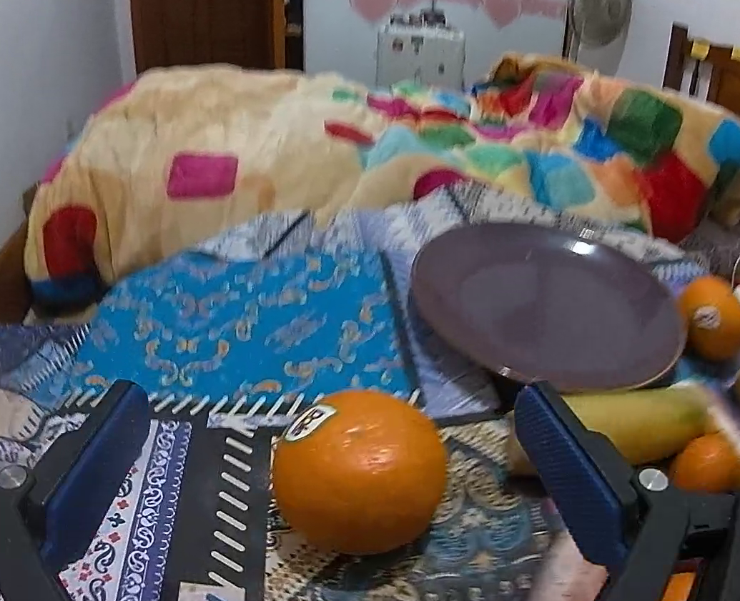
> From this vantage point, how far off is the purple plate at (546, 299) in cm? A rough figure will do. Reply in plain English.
I'd say 29 cm.
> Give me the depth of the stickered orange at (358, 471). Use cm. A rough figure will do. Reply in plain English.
It's 14 cm away.
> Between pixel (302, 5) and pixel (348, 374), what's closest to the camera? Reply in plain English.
Pixel (348, 374) is the nearer one.
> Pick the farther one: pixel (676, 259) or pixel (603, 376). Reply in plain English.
Probably pixel (676, 259).
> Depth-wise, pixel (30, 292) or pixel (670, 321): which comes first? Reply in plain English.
That's pixel (670, 321).
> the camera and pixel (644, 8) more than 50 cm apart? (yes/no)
Yes
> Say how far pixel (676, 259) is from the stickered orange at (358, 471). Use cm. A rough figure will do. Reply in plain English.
37 cm
